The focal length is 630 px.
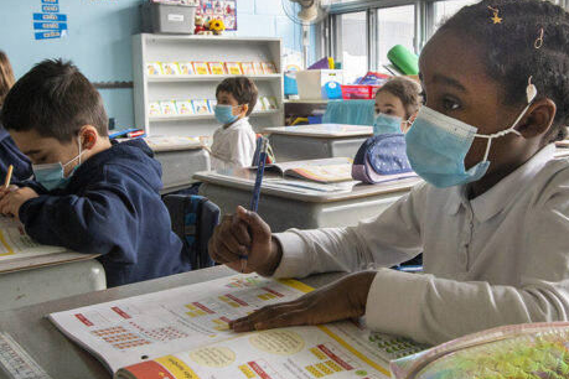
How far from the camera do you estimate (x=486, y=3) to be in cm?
95

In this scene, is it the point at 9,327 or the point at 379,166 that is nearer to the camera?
the point at 9,327

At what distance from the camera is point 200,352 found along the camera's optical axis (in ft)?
2.28

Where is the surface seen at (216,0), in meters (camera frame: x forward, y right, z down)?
(6.64, -0.71, -1.98)

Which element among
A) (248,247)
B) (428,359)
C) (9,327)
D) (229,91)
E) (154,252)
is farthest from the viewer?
(229,91)

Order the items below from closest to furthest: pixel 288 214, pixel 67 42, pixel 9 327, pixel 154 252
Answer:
pixel 9 327 → pixel 154 252 → pixel 288 214 → pixel 67 42

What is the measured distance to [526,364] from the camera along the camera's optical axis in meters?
0.49

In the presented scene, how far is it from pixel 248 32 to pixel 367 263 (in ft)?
19.8

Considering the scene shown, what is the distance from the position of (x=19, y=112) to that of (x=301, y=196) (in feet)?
2.85

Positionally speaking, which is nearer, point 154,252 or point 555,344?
point 555,344

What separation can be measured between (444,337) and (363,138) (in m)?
3.30

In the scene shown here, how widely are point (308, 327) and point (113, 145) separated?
1.11 m

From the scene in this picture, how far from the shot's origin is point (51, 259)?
1349 mm

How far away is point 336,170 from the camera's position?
2.48 meters

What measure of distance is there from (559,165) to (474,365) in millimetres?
500

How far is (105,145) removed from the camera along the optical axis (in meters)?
1.78

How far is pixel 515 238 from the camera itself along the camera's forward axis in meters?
0.91

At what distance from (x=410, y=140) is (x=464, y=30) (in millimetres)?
209

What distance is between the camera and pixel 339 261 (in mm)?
1105

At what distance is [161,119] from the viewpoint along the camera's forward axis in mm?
6213

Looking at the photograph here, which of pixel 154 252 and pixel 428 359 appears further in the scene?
pixel 154 252

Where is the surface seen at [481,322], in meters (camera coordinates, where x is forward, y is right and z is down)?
(0.72, 0.23, 0.15)

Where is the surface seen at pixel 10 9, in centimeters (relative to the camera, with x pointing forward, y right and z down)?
(548, -234, -154)
